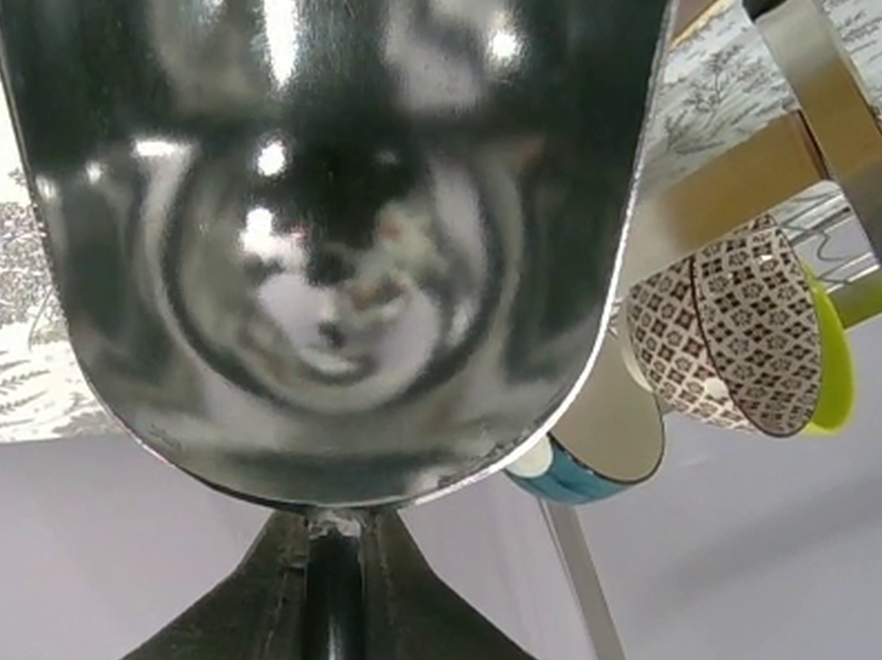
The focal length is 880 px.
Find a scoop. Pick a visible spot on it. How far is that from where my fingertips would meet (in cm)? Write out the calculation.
Where the fingertips would meet: at (337, 507), depth ≈ 14.9 cm
Scoop: at (327, 94), depth ≈ 10.0 cm
Forward = object depth − fingertip depth = 10.0 − 14.9 = -4.9 cm
Right of the fingertips ≈ -0.1 cm
Down from the fingertips ≈ -5.4 cm
Total distance = √(forward² + right² + down²) = √((-4.9)² + (-0.1)² + (-5.4)²) = 7.3 cm
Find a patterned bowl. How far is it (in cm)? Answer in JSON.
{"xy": [707, 352], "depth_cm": 36.4}
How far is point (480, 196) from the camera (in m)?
0.104
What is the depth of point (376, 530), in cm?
12.0
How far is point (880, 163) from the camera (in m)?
0.292
